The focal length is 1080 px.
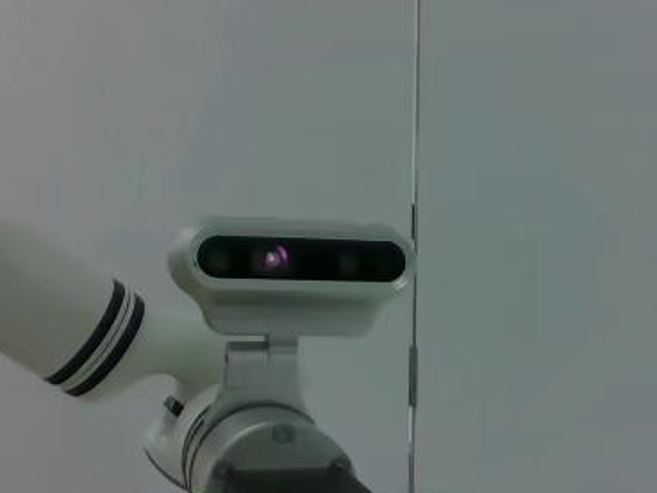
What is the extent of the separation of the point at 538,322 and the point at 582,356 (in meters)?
0.039

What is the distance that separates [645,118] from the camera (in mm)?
728

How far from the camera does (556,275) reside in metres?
0.730

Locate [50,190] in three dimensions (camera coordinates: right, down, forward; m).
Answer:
(-0.181, -0.036, 0.729)

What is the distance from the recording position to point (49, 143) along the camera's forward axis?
28.68 inches

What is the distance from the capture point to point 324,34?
0.726m

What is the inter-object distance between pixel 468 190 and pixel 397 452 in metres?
0.187

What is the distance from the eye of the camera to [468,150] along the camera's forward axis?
72.8 centimetres

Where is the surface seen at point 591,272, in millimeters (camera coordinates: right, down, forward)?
(180, 17, 730)

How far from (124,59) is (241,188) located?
111 millimetres

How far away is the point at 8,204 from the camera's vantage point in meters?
0.730

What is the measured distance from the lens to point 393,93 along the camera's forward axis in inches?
28.62

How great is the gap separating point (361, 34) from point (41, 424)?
0.336 m

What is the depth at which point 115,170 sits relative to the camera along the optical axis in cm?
72.9

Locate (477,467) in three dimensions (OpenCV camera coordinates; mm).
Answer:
(103, 153, 737)

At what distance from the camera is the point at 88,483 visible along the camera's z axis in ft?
2.423

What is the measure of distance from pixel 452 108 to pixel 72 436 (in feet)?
1.107

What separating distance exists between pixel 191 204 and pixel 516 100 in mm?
228
